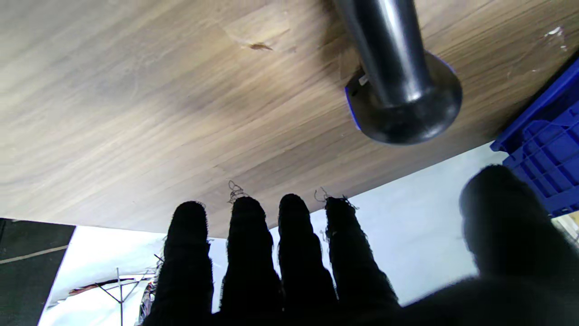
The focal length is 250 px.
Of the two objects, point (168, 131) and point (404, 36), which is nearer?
point (404, 36)

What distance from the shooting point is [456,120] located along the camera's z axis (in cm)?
32.6

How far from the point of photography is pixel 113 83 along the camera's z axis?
14.5 cm

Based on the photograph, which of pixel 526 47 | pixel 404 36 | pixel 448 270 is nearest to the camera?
pixel 404 36

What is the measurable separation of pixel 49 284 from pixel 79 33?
40.16 inches

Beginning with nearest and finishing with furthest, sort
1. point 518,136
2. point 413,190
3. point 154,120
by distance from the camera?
point 154,120
point 518,136
point 413,190

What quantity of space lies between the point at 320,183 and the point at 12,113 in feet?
1.072

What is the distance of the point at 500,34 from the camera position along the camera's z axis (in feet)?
0.659

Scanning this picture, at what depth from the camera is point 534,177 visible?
0.345m

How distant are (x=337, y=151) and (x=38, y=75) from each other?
0.260 meters

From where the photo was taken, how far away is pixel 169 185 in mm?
264

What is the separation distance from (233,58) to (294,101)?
0.212ft

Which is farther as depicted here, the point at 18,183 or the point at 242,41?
the point at 18,183

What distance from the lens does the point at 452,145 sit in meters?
0.407

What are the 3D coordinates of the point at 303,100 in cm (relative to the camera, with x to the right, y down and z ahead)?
(0.8, -5.0, 20.5)

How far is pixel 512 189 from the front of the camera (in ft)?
0.230

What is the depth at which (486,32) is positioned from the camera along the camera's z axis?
0.636 ft

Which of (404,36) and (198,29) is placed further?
(198,29)

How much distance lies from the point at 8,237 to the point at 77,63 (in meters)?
1.091

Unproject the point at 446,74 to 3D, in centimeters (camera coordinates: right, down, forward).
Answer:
(8.1, -4.5, 12.9)

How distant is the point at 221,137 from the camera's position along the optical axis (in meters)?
0.217

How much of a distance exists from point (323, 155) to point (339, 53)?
14.7 centimetres

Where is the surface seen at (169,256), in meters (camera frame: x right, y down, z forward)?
(-0.049, 0.038, 0.097)
